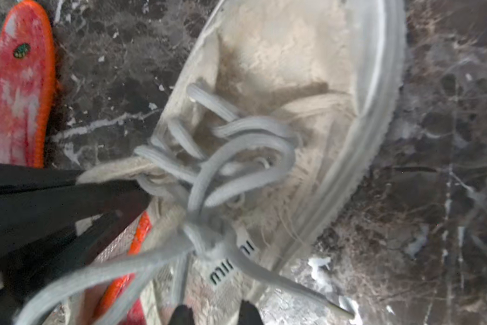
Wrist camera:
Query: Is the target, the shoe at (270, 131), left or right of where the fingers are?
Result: right
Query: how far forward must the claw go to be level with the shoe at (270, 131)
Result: 2 in
